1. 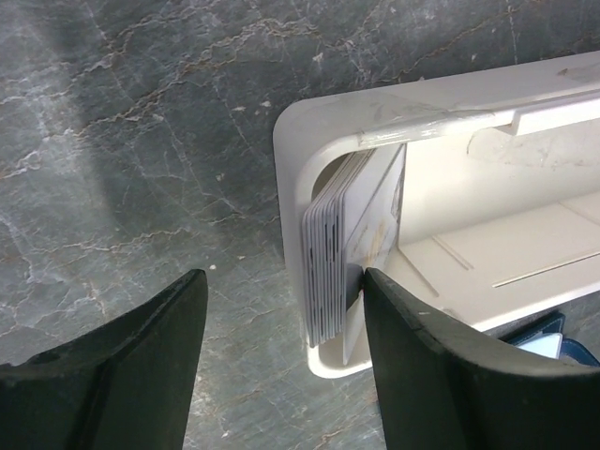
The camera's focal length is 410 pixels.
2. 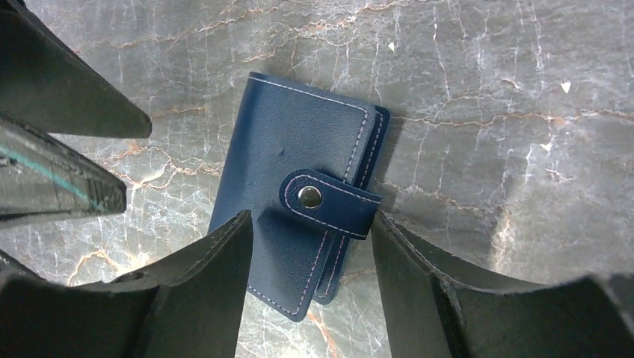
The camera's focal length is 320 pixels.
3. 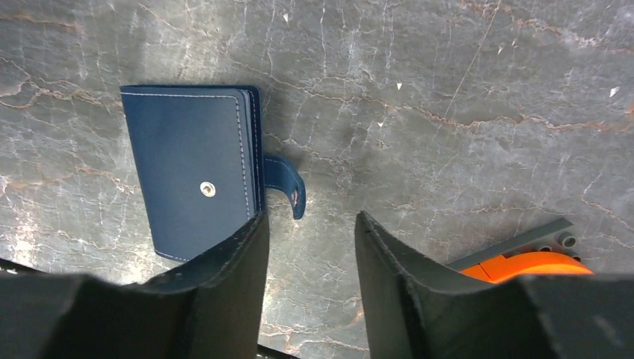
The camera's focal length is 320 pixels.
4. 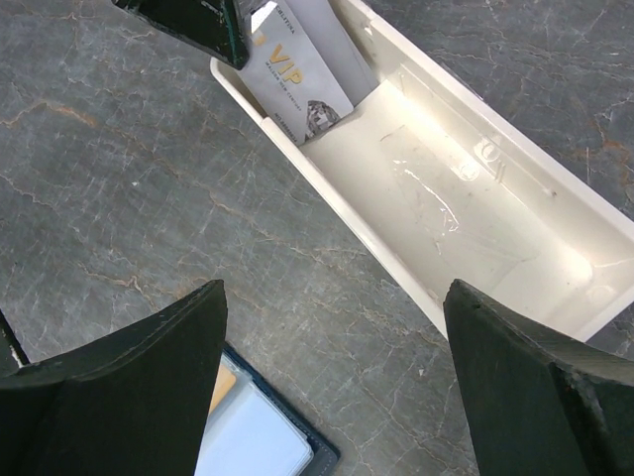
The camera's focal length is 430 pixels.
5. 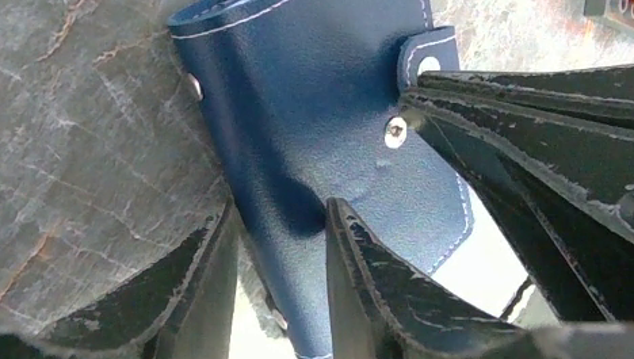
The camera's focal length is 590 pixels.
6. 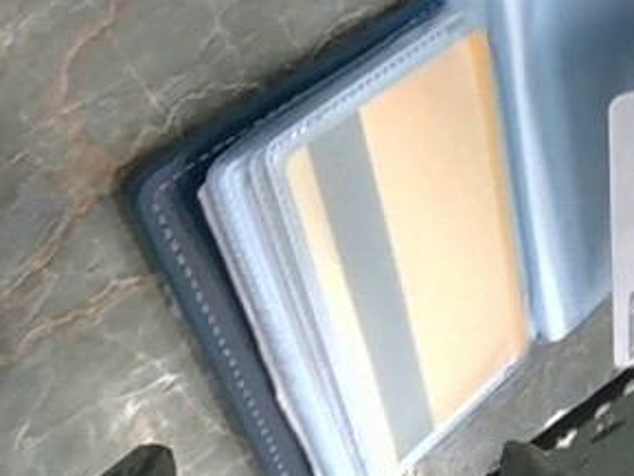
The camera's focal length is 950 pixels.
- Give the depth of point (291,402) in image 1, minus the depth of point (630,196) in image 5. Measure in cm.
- 16.9 cm
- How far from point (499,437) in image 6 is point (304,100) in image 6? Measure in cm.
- approx. 13.2 cm
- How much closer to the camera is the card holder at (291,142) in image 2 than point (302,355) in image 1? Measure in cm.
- 9.1 cm
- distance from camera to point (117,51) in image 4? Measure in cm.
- approx. 40.4 cm
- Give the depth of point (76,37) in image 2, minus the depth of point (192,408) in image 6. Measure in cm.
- 5.2 cm
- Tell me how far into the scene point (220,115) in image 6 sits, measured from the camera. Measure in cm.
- approx. 17.3 cm
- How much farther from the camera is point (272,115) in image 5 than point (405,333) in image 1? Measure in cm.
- 3.8 cm
